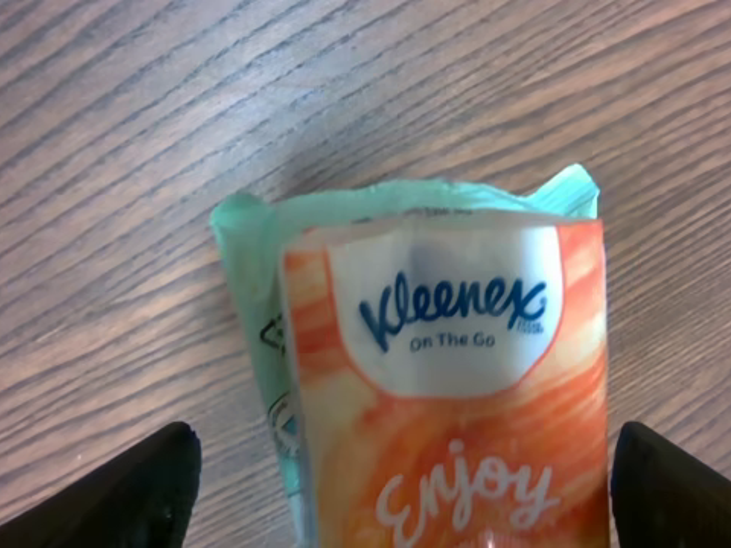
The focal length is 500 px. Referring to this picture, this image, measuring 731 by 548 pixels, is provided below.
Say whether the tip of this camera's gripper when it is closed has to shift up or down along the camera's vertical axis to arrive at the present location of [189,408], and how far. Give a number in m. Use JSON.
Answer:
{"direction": "down", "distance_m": 0.021}

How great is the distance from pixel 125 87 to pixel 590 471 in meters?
0.186

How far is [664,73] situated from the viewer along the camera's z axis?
7.75 inches

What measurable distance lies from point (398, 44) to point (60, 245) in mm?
146

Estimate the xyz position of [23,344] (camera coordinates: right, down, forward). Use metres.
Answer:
(-0.129, 0.027, 0.195)

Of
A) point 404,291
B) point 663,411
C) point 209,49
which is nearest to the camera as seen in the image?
point 404,291

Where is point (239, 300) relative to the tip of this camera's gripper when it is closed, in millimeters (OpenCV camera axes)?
(-54, -24, 101)

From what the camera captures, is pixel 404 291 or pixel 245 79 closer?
pixel 404 291

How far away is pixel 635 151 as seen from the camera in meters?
0.202

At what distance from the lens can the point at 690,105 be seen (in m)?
0.201

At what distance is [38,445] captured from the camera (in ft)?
0.668

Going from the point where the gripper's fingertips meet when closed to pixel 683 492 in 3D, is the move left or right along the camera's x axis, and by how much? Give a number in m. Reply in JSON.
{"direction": "right", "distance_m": 0.039}

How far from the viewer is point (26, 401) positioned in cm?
19.9

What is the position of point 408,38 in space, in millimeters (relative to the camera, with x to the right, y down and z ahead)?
(17, -89, 185)

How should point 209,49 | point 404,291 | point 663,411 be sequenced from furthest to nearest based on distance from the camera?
point 663,411 → point 209,49 → point 404,291

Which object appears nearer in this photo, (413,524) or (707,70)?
(413,524)

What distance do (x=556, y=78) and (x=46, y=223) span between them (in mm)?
202

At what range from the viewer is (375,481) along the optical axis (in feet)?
0.262

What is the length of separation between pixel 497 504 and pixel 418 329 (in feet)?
0.106

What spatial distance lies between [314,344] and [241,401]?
140 mm

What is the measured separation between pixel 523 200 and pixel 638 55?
7.6cm

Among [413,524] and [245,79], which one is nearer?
[413,524]

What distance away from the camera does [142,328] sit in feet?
0.649

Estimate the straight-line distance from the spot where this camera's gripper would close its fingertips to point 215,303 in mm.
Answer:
124

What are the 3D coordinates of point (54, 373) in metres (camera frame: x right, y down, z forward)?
(-0.120, 0.039, 0.198)

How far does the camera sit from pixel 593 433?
0.268 feet

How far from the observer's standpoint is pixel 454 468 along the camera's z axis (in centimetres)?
7.9
